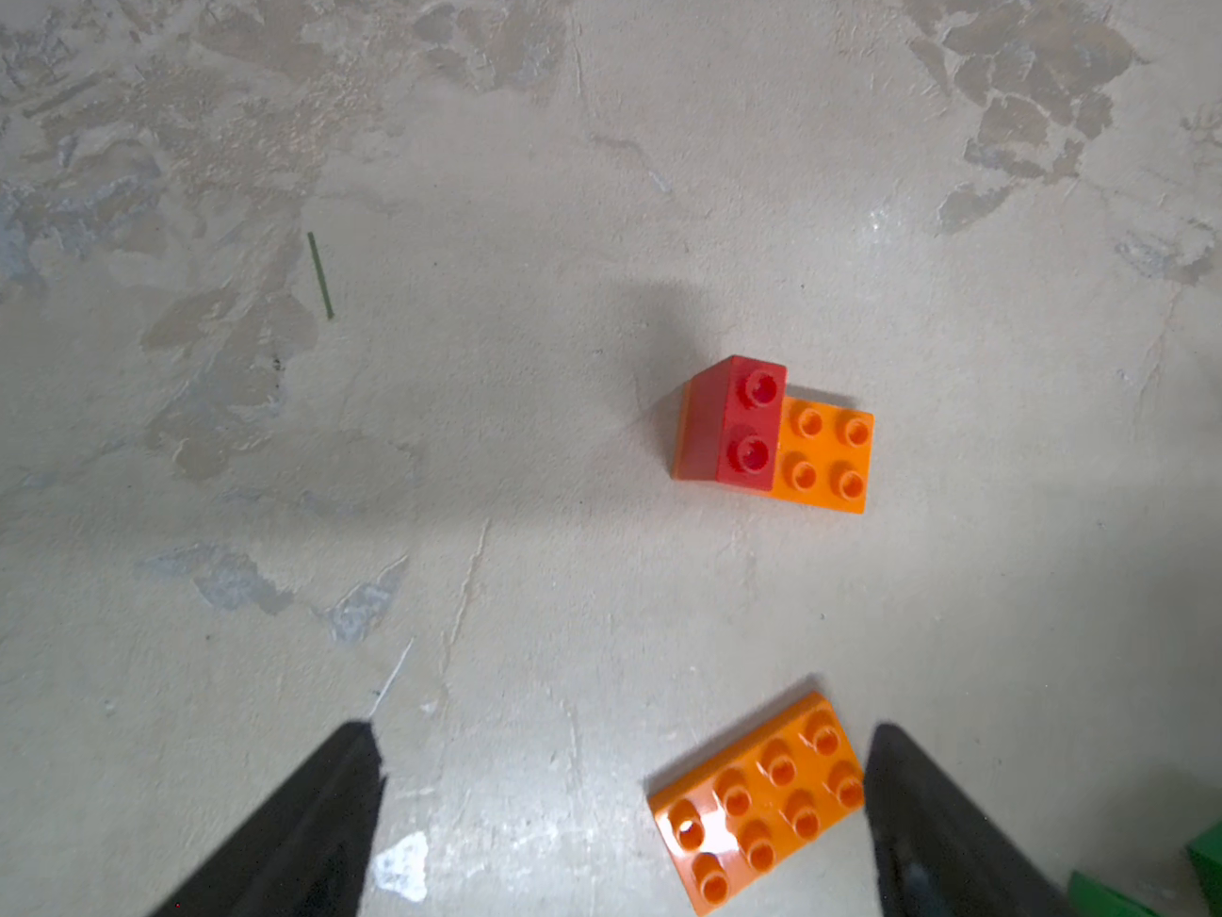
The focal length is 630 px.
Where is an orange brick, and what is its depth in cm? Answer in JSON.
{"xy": [777, 788], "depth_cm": 19.0}
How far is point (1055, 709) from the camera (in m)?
0.217
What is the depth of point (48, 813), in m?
0.170
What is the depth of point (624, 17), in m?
0.223
